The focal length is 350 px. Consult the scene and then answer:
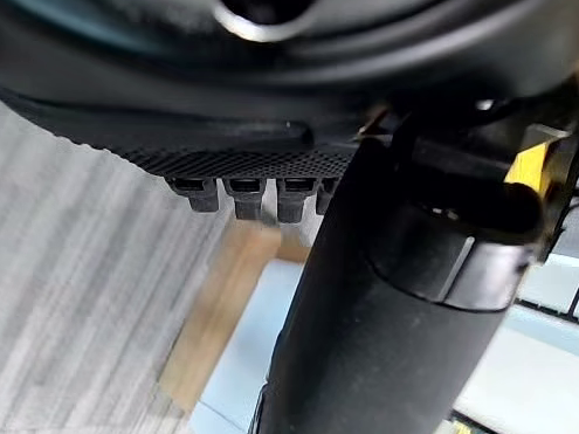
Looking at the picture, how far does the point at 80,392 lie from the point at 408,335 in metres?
1.019

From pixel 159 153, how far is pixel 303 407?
0.236ft

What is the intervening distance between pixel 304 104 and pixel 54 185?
0.765 m

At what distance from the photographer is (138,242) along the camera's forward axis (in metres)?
0.813

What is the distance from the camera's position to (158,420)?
1.010m

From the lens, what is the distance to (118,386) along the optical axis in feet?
2.924

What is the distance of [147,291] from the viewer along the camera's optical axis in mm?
866

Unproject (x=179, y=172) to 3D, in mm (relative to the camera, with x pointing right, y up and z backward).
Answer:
(-33, 13, -106)

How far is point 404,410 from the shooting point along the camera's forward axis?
0.072 m

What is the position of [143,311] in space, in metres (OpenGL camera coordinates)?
(-0.369, -0.241, -0.873)

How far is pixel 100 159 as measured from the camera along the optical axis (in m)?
0.711

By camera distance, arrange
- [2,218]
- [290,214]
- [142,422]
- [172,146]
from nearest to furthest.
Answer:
[172,146]
[290,214]
[2,218]
[142,422]

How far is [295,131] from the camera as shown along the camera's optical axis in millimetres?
66

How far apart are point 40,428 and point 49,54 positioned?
3.496 ft

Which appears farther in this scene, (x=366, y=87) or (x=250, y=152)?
(x=250, y=152)

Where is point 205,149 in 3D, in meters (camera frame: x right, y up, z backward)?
(-0.017, 0.014, -0.074)

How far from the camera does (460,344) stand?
0.213ft

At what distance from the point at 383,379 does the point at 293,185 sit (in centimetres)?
9.8

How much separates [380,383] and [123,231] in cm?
81.2

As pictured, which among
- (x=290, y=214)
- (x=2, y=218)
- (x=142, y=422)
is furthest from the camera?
(x=142, y=422)

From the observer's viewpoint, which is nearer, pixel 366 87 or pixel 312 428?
pixel 366 87

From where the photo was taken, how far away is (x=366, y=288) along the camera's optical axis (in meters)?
0.064

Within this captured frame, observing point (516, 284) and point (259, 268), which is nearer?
point (516, 284)
